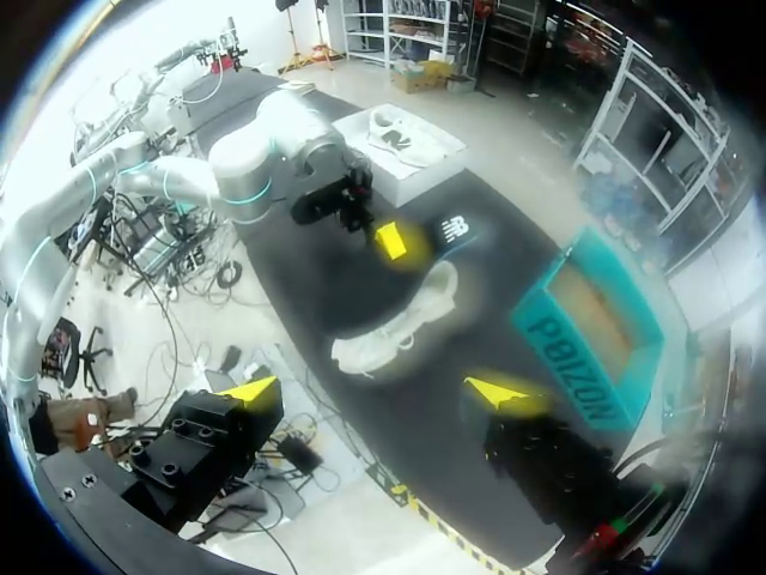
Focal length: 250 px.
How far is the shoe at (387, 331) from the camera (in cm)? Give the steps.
Physical size ~ 27.6 cm
Opposite edges: (339, 368), (458, 279)
Size in pixels = sqrt((458 - 339)**2 + (368 - 279)**2) = 149 px
Distance = focal length * physical size / size in pixels = 250 * 27.6 / 149 = 46.3 cm
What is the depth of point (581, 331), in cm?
48.0
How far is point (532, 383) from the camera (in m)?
0.453
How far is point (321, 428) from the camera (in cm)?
101.2
